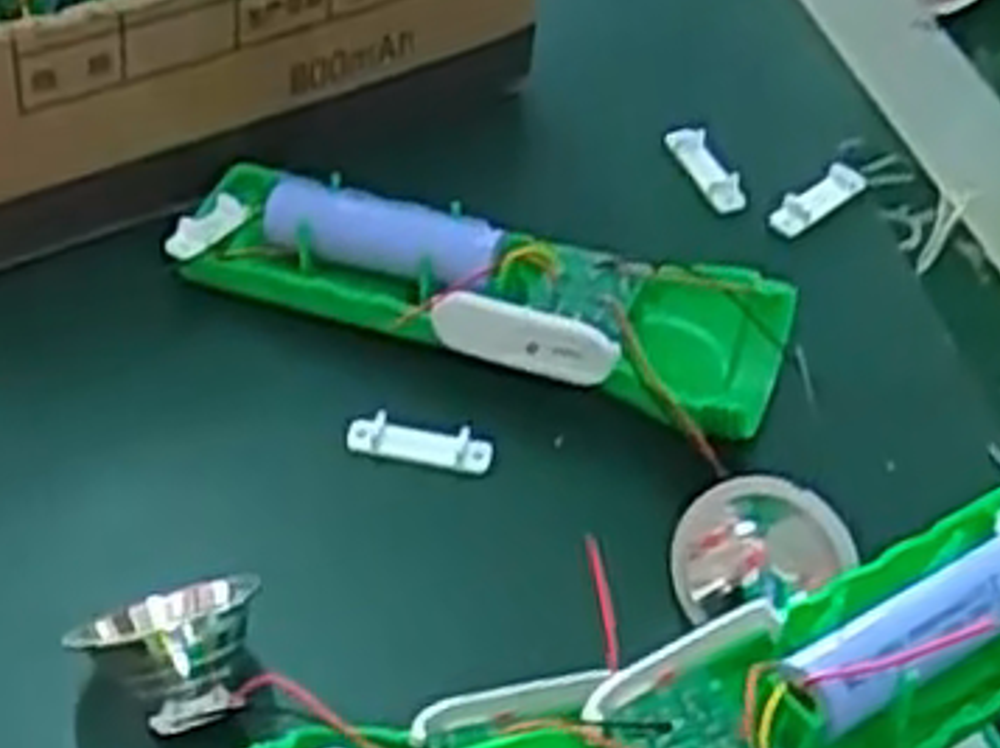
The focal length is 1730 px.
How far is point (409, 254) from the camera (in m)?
0.460
